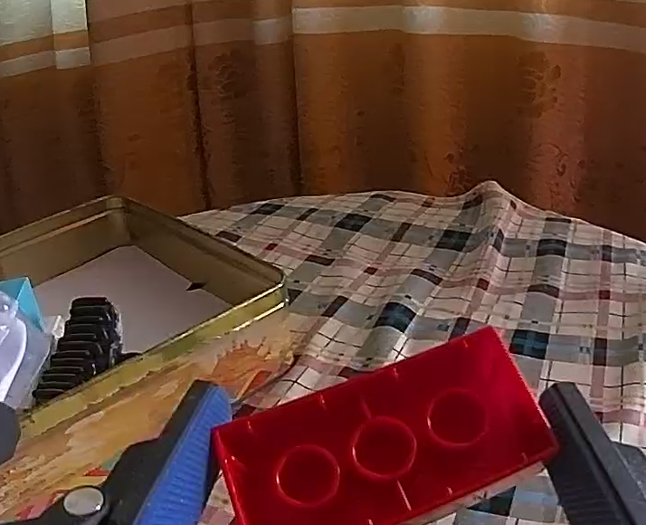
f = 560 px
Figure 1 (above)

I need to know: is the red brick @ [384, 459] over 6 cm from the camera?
yes
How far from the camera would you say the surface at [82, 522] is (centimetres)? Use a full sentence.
The camera sees the surface at [82, 522] at a depth of 7.2 cm.
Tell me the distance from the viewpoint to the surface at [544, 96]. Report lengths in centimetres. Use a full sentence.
The distance from the camera to the surface at [544, 96] is 58.4 cm.
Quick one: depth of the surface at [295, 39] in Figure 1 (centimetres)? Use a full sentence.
Looking through the camera, the surface at [295, 39] in Figure 1 is about 68.5 cm away.
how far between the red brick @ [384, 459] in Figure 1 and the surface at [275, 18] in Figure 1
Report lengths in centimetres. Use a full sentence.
A straight line from the red brick @ [384, 459] in Figure 1 to the surface at [275, 18] in Figure 1 would be 69.1 cm long.
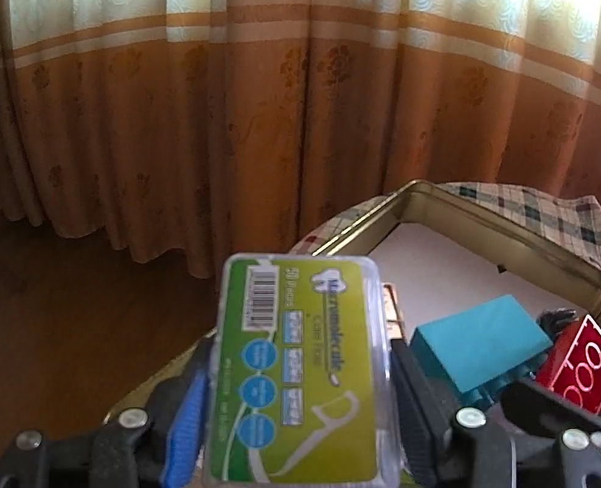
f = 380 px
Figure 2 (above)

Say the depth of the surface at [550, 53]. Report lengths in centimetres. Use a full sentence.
In this image, the depth of the surface at [550, 53] is roughly 48.7 cm.
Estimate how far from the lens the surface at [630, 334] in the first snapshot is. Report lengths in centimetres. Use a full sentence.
In camera coordinates, the surface at [630, 334] in the first snapshot has a depth of 27.9 cm.
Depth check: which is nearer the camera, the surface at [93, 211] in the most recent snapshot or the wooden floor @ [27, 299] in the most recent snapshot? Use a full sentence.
Between the surface at [93, 211] in the most recent snapshot and the wooden floor @ [27, 299] in the most recent snapshot, the lens is nearest to the wooden floor @ [27, 299] in the most recent snapshot.
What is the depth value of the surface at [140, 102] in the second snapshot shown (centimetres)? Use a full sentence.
The surface at [140, 102] in the second snapshot shown sits 81.0 cm from the camera.
